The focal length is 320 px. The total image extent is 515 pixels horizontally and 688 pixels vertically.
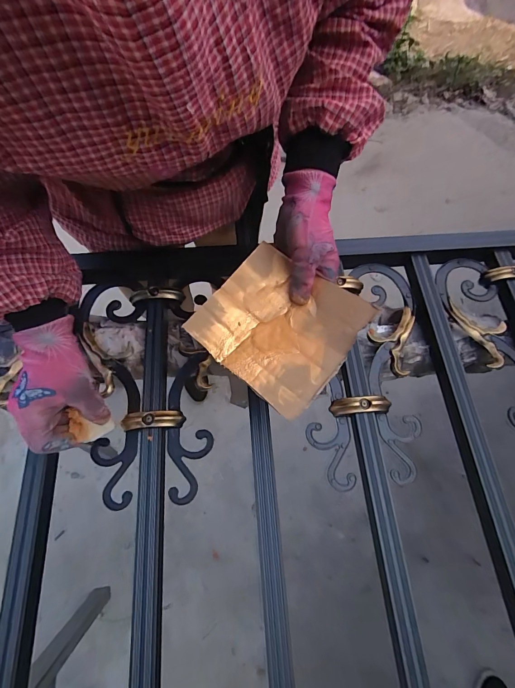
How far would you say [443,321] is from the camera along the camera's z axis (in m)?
0.46

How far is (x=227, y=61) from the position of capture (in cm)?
20.9

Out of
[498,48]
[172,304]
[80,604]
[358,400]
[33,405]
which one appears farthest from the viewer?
[498,48]

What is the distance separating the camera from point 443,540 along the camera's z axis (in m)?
1.08

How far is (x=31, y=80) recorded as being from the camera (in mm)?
193

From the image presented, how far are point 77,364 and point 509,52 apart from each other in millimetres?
2743

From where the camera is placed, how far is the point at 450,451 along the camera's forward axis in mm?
1096

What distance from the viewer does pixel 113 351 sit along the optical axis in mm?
450

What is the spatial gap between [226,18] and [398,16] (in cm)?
20.3

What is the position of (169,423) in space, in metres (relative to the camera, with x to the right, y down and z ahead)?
(-0.110, 0.100, 0.399)

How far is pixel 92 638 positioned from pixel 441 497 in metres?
1.15

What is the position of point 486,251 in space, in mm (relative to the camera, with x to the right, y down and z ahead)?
(360, -145, 502)

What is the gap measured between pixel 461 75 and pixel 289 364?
7.377 ft

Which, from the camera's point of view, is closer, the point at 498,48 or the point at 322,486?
the point at 322,486

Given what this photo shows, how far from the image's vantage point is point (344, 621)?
1030 mm

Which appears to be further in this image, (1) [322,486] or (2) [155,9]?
(1) [322,486]

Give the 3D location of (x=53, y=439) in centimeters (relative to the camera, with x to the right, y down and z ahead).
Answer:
(-21.0, 9.8, 32.8)

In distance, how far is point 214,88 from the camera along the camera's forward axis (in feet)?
0.72

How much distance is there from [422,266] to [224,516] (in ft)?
3.01

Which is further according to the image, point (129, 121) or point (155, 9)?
point (129, 121)

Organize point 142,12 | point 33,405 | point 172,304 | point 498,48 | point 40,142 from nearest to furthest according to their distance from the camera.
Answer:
1. point 142,12
2. point 40,142
3. point 33,405
4. point 172,304
5. point 498,48

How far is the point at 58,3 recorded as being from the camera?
0.554 feet

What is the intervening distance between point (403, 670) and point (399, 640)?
0.02 m
